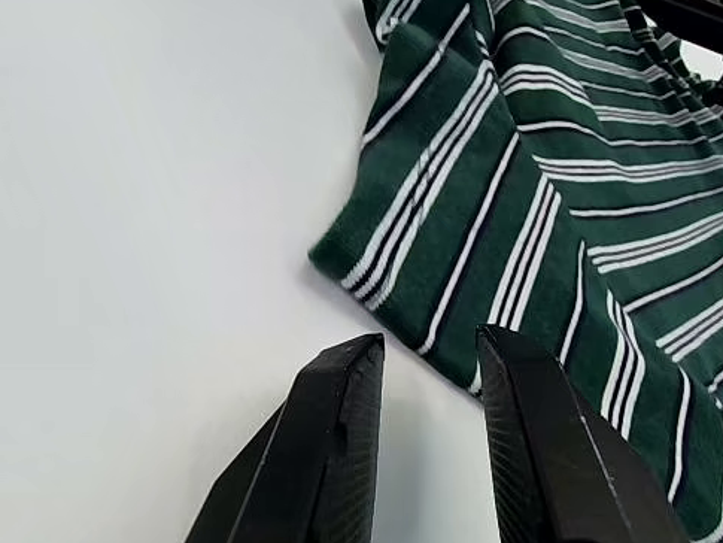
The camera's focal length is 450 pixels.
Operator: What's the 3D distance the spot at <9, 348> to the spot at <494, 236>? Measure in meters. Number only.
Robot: 0.135
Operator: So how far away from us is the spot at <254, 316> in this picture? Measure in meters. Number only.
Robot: 0.117
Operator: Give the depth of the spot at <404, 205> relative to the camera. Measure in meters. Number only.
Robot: 0.148
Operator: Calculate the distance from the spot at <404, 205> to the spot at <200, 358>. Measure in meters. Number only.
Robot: 0.078
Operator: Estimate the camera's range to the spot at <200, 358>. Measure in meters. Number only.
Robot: 0.106
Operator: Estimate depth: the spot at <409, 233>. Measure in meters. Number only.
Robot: 0.143
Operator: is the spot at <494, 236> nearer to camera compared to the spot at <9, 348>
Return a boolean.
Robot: false
